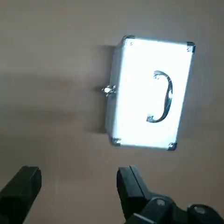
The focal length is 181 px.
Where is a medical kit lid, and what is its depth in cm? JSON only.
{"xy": [136, 108], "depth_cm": 42.6}
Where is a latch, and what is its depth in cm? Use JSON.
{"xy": [108, 90], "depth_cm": 45.2}
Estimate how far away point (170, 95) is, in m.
0.415
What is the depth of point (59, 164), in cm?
58.4
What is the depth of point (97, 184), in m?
0.600
